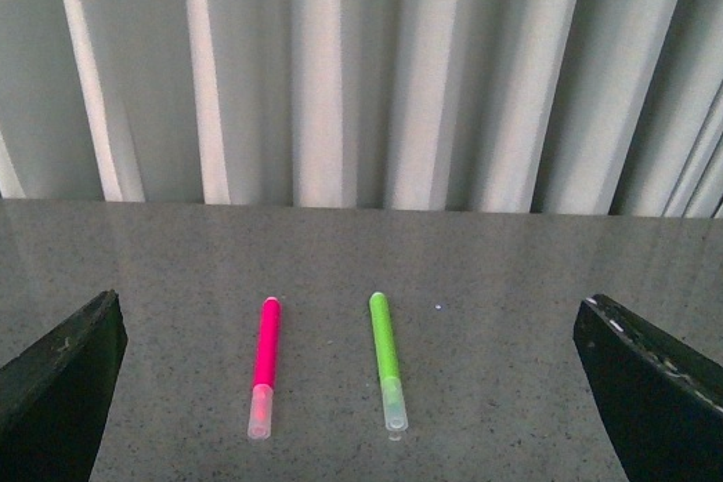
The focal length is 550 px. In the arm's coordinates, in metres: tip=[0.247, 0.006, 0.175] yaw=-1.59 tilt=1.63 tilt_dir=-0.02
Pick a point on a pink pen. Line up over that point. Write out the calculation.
Pink pen: at (264, 368)
Where the gripper would land: below the image
Error right in the image ≈ -0.039 m
Error up in the image ≈ 0.234 m
Image right, in the arm's axes = (cos(yaw), sin(yaw)) = (cos(-1.59), sin(-1.59)) = (-0.019, -1.000)
Image up, in the arm's axes = (-sin(yaw), cos(yaw)) = (1.000, -0.019)
Move = error right × image right + error up × image up = -0.039 × (-0.019, -1.000) + 0.234 × (1.000, -0.019) = (0.235, 0.035) m
New position = tip + move = (0.247, 0.006) + (0.235, 0.035) = (0.482, 0.041) m
Length of the move = √(0.235² + 0.035²) = 0.238 m
Lined up already (within 0.02 m)? 0.238 ≥ 0.02, so no
